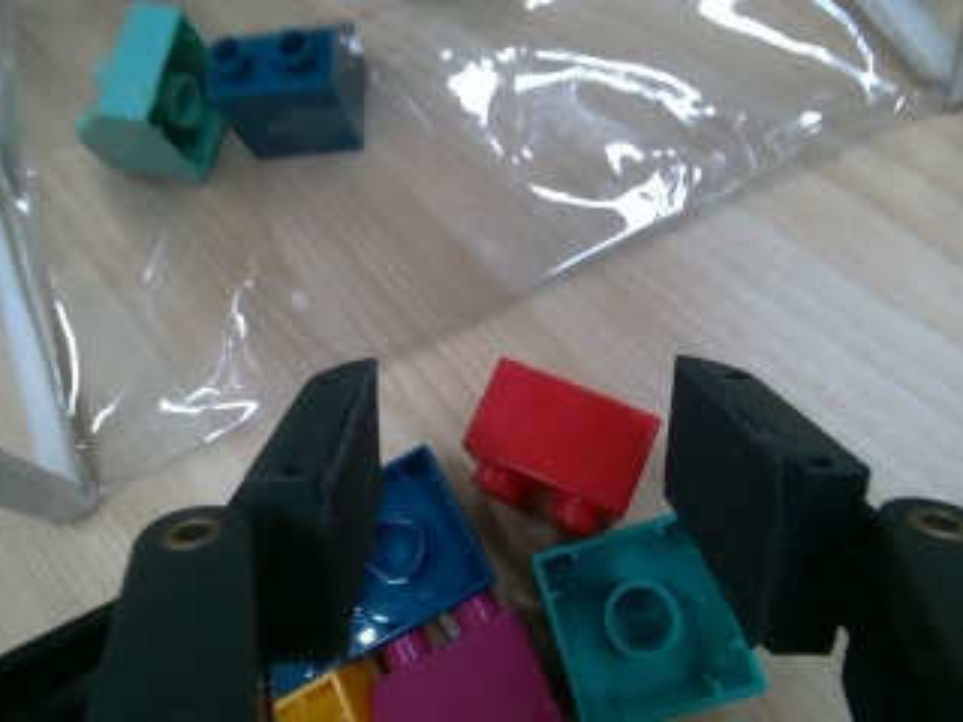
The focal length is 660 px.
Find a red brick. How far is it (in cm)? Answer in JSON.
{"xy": [564, 437], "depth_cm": 11.8}
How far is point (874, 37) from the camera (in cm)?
16.8
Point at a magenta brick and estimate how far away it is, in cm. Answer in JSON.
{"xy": [467, 678], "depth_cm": 12.0}
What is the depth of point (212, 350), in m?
0.168
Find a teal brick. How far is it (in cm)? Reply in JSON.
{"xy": [639, 633], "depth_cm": 12.0}
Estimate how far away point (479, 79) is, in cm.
18.2
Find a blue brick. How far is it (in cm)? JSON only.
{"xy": [422, 549], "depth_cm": 13.3}
